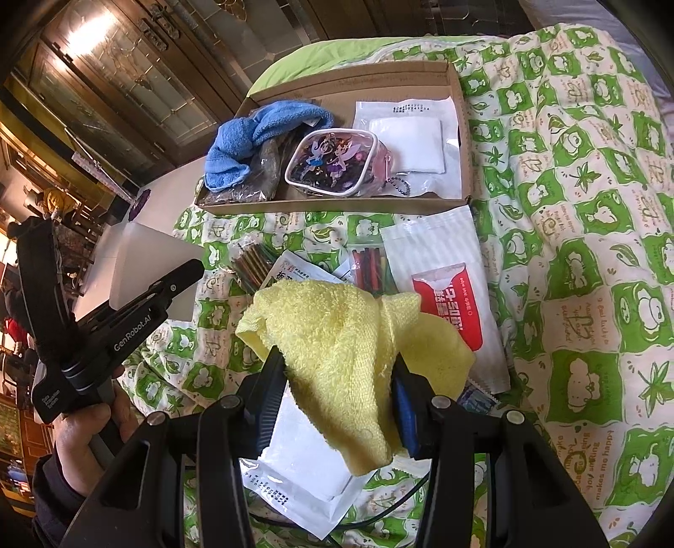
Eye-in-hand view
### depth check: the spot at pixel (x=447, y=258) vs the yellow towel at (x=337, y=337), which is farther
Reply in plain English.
The spot at pixel (x=447, y=258) is the more distant one.

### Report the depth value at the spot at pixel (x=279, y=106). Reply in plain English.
That's 10.3 in.

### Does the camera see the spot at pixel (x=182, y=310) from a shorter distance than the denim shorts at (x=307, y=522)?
This photo doesn't show any denim shorts.

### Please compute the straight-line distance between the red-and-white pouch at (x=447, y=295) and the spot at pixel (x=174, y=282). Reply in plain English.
Looks like 7.8 in.

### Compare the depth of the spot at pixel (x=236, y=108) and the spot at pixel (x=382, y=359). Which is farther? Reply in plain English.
That's the spot at pixel (x=236, y=108).

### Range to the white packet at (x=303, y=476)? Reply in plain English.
Maybe 6.2 in.

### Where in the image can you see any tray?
(x=337, y=207)

